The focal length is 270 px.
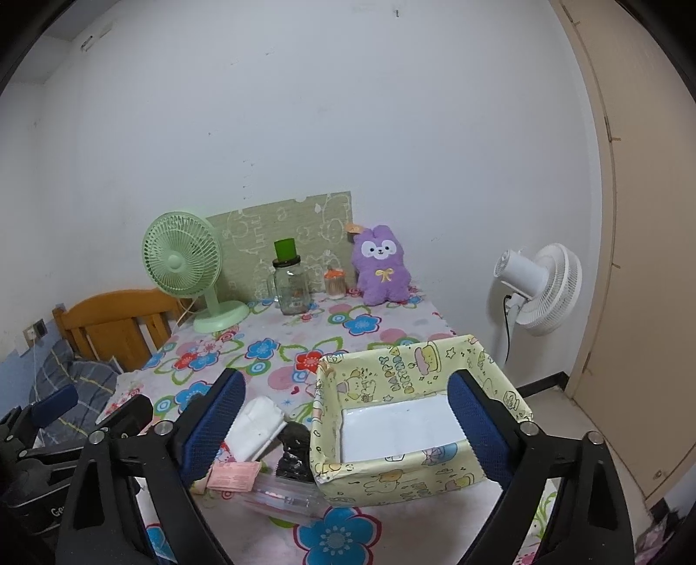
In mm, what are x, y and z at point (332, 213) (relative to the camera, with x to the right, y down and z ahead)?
(-38, -239, 729)

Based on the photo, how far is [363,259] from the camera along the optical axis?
0.681 m

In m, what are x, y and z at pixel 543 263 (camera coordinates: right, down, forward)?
(0.593, -0.104, 0.642)

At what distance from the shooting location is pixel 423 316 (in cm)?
58.3

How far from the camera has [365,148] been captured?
2.175 feet

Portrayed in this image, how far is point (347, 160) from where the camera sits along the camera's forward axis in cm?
67.5

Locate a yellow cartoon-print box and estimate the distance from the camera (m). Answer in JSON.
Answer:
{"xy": [405, 383], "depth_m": 0.324}

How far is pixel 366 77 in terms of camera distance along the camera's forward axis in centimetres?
57.6

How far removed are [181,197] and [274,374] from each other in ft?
2.059

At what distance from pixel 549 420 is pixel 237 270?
1.498 metres

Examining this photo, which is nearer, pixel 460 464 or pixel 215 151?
pixel 460 464

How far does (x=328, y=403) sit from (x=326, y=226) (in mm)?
567

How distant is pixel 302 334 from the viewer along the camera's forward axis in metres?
0.583

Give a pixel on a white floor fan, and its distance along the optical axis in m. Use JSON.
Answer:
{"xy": [540, 287], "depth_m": 0.619}

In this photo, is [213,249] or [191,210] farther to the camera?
[191,210]

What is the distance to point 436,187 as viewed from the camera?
2.328 ft

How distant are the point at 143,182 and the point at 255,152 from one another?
0.414 meters

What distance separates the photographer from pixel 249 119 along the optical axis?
60.7cm

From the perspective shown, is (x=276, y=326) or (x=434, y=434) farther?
(x=276, y=326)
